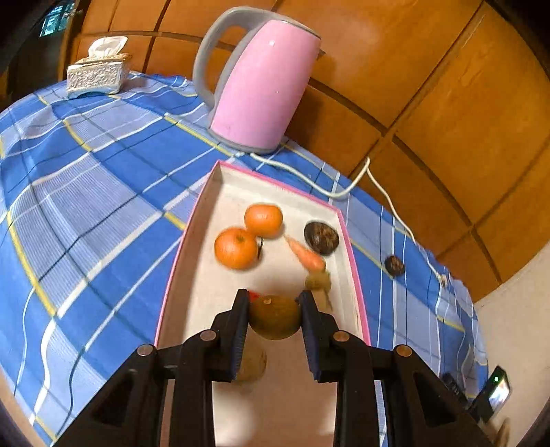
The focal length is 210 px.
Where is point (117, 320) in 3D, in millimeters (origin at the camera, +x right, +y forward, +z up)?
(-121, 123, -63)

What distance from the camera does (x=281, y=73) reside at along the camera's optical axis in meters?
0.239

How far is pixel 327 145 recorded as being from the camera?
0.461m

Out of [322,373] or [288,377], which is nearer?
[322,373]

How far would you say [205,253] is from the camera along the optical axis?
0.196 meters

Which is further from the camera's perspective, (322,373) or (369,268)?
(369,268)

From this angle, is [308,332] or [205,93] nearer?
[308,332]

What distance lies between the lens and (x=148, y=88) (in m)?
0.377

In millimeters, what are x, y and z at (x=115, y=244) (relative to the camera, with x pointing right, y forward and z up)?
(-147, 158, -5)

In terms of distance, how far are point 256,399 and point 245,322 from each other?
96 millimetres

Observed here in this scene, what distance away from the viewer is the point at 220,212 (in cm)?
23.6

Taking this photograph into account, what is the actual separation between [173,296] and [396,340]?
300mm

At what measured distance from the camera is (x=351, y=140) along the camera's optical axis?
43.2cm

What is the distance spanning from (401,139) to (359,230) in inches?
10.10

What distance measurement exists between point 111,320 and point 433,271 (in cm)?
57.8

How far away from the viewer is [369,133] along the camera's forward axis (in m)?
0.406

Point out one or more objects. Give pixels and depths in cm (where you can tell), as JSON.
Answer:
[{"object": "shallow box", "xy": [187, 241], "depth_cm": 17.7}, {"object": "dark round fruit", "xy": [321, 238], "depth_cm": 25.3}, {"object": "brownish-green round fruit", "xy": [275, 318], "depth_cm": 9.8}, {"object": "small carrot", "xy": [307, 256], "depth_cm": 23.3}, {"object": "pink kettle", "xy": [261, 83], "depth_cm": 24.8}, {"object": "tissue box", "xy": [98, 72]}]

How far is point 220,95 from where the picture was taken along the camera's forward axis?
0.273 metres
